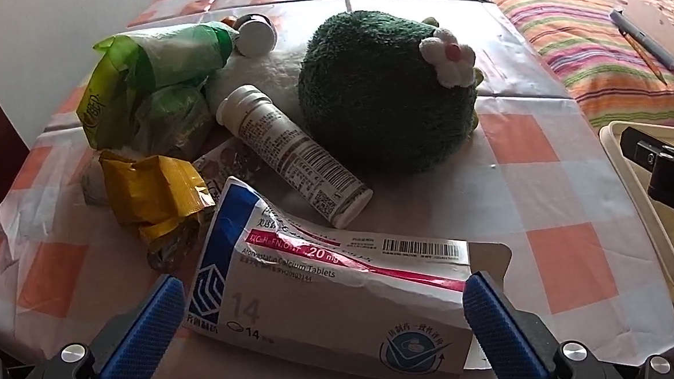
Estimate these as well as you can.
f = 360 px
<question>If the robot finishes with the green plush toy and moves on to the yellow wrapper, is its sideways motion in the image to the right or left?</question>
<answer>Left</answer>
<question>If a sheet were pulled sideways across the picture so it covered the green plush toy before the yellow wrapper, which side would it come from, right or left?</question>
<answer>Right</answer>
